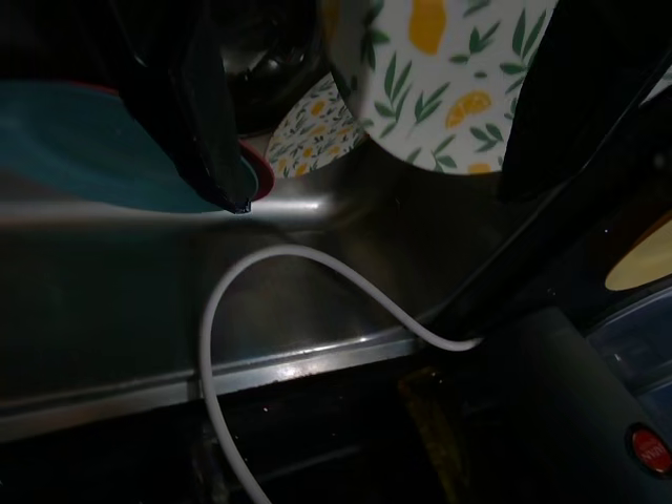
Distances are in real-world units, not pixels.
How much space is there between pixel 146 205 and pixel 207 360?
12.6 centimetres

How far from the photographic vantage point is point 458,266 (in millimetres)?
377

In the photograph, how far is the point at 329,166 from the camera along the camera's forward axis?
0.407 m

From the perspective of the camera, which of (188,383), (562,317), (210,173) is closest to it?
(210,173)

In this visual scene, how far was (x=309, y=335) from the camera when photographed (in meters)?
0.357

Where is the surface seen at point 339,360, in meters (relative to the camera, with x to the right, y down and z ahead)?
(0.003, 0.097, 0.365)

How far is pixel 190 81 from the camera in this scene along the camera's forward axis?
0.068m

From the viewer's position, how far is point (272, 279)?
1.210 ft

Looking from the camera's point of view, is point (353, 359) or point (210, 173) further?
point (353, 359)

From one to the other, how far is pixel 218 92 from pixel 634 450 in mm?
381

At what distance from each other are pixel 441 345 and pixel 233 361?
18.1cm

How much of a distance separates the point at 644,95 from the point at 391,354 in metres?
0.347

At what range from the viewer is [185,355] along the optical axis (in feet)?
0.970

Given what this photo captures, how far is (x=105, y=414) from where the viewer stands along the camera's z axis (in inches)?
10.41

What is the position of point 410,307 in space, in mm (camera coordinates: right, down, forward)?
(72, 59, 418)

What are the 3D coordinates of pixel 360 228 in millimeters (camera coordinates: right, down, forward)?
(25, -20, 446)

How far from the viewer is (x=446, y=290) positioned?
0.393m

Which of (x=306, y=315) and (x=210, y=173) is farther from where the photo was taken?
(x=306, y=315)

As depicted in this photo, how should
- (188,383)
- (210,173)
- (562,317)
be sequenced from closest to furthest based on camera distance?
(210,173) < (188,383) < (562,317)

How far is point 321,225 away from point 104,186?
8.22 inches

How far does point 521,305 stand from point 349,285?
0.516 ft

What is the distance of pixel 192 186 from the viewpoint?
0.091 metres
